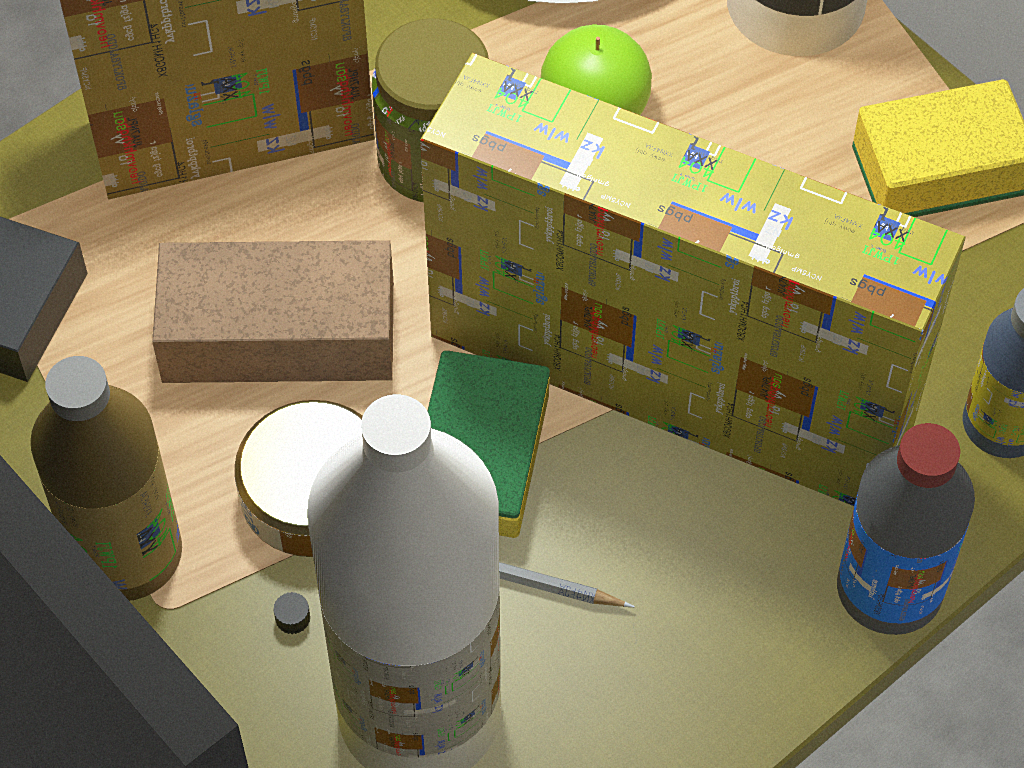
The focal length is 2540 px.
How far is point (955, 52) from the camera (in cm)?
222.4
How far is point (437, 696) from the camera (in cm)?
124.7
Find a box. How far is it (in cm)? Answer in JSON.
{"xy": [679, 277], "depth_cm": 131.2}
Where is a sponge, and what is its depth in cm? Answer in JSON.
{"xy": [942, 149], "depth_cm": 150.2}
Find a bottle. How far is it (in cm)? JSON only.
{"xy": [106, 477], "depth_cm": 128.4}
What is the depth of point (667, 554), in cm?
141.3
